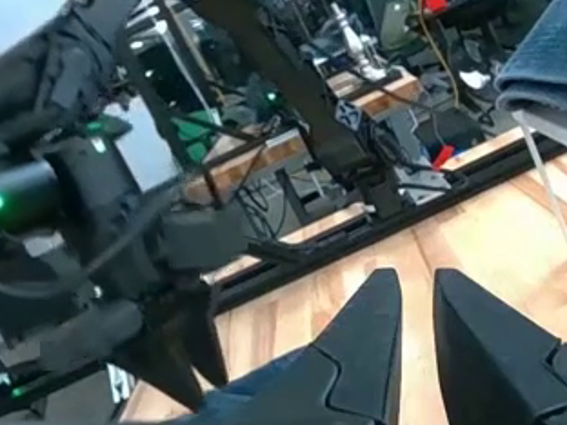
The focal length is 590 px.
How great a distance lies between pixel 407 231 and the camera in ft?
2.473

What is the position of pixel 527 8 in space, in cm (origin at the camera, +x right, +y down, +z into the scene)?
(168.8, -141.8, 385.9)

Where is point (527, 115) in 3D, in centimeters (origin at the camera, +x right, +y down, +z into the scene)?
(17.9, -7.1, 41.2)

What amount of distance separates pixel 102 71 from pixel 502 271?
39.3cm

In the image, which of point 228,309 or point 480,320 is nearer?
point 480,320

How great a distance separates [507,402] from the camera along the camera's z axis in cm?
6.7

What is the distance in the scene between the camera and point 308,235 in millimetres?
864

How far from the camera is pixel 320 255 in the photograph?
30.98 inches

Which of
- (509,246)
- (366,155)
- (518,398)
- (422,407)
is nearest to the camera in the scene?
(518,398)

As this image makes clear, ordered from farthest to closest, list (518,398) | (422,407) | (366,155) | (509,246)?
(366,155), (509,246), (422,407), (518,398)

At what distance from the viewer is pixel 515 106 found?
1.373 feet

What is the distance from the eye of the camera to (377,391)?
63 mm

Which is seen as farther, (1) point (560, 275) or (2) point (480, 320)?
(1) point (560, 275)

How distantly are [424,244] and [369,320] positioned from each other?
2.078 feet

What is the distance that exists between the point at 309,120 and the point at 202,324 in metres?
0.331

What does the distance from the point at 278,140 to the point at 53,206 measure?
144.1cm

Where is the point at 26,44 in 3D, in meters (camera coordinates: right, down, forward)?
(-0.164, -0.109, 0.408)

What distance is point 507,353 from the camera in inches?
2.77

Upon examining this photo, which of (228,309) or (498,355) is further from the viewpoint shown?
(228,309)

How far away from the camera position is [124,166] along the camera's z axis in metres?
0.423

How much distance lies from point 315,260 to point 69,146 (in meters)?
0.442

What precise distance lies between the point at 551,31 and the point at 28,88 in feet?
1.103

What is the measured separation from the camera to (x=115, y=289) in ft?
1.267
